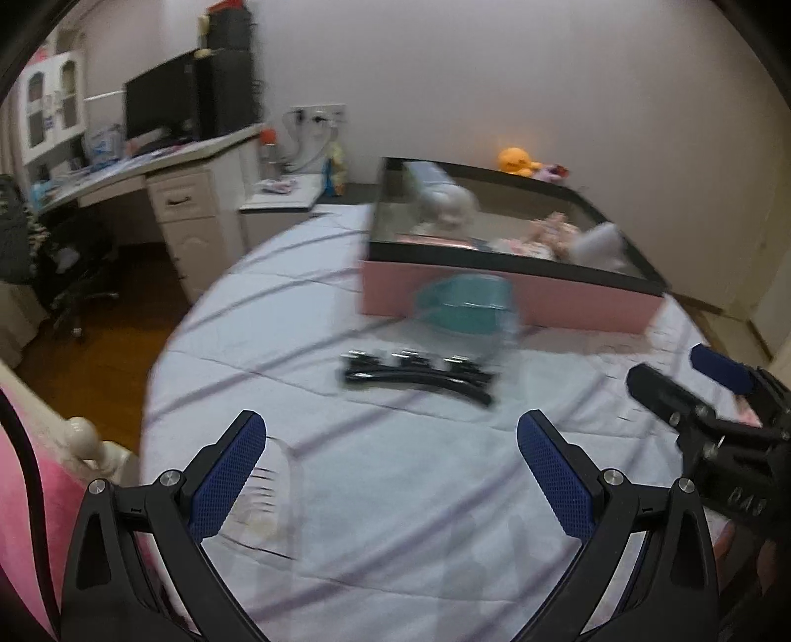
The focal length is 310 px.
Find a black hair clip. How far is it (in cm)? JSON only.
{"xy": [462, 378], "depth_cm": 16.8}
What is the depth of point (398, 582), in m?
0.093
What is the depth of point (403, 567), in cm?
9.8
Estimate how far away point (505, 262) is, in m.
0.183
